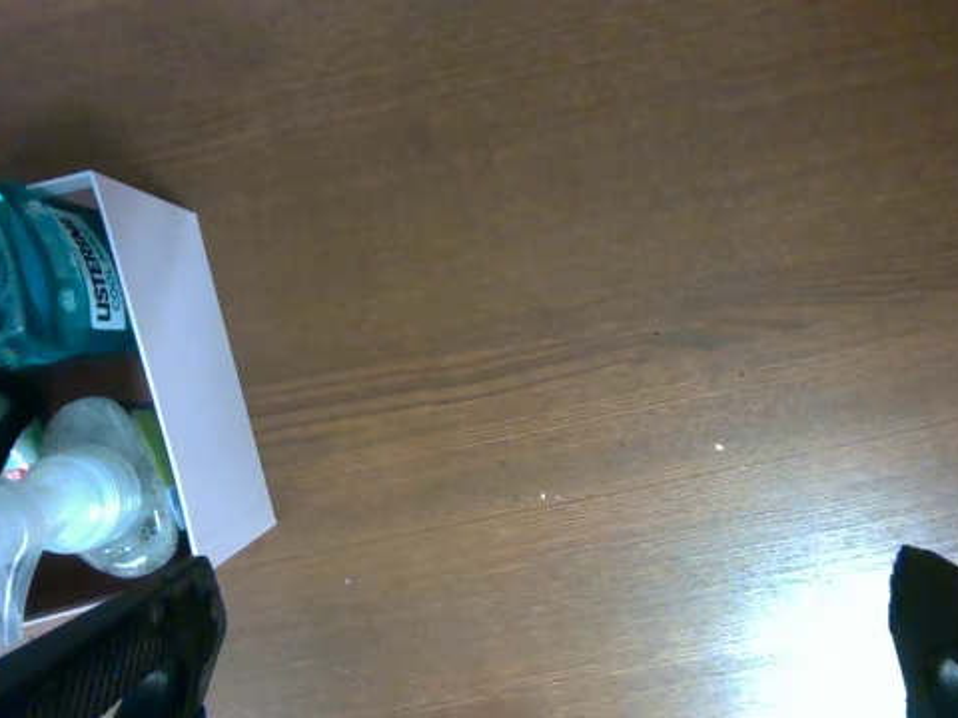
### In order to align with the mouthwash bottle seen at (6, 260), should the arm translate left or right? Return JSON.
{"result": "left"}

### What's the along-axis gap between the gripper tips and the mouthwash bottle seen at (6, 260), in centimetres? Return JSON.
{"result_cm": 16}

